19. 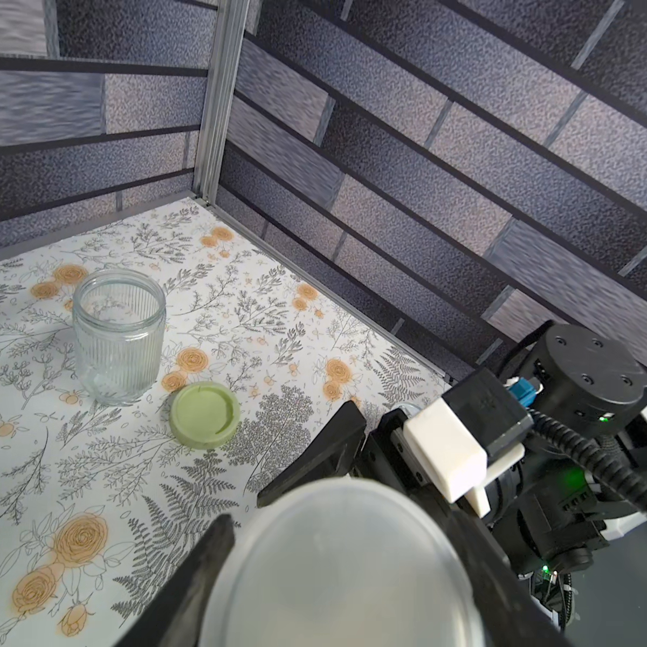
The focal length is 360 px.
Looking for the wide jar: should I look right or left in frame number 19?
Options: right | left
left

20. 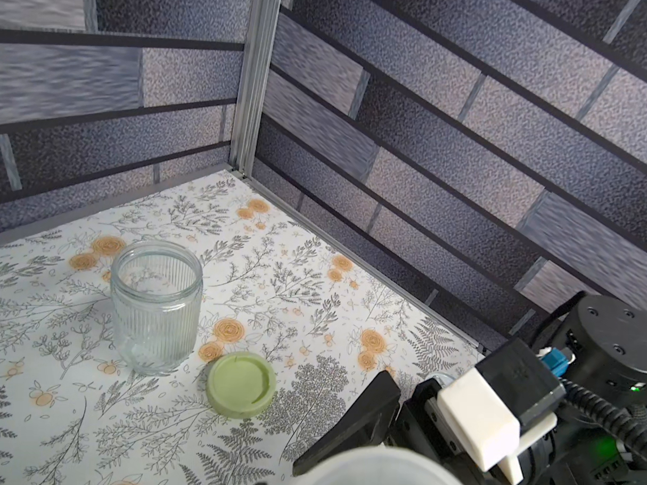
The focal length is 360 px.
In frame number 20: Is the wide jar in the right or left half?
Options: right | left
left

